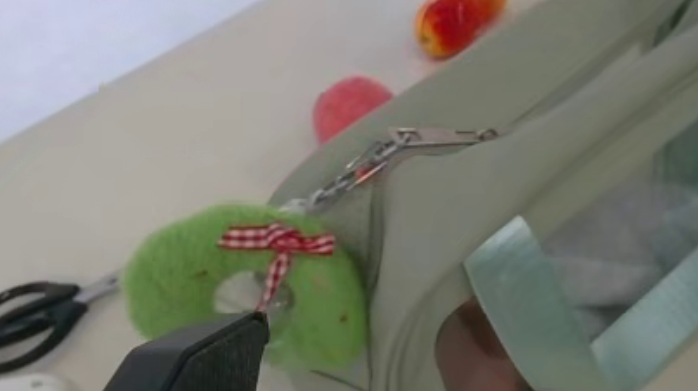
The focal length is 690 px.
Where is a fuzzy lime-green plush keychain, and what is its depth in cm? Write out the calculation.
Location: (187, 267)
Edge pixels: (134, 256), (366, 307)
Size in the image = sqrt((366 - 134)^2 + (307 - 256)^2) = 238 px
Actual size: about 6.7 cm
Distance = focal length * actual size / size in the image = 690 * 6.7 / 238 = 19.4 cm
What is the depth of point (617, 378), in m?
0.27
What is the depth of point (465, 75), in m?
0.25
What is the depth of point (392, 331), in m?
0.19
